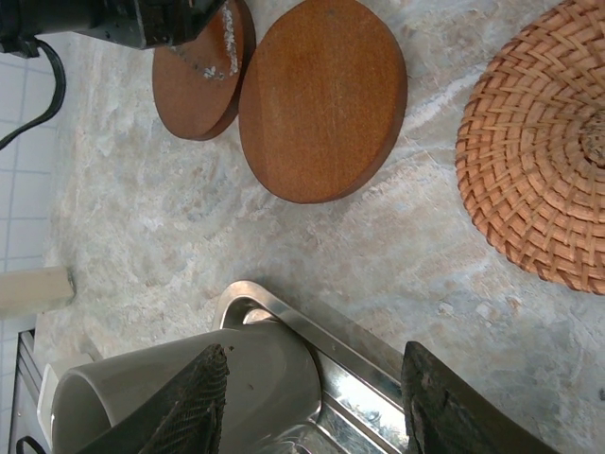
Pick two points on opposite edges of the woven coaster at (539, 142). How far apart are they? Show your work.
True span: about 9.5 cm
Opposite edges: (530, 25), (530, 271)
Apparent span = 271 - 25 = 246 px
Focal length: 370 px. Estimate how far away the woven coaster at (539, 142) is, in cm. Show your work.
Depth = focal length * true span / apparent span = 370 * 9.5 / 246 = 14.3 cm
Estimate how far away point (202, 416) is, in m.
0.076
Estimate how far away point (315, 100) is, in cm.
19.8
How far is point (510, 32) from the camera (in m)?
0.149
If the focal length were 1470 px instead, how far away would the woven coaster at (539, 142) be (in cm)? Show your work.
Depth = focal length * true span / apparent span = 1470 * 9.5 / 246 = 56.8 cm
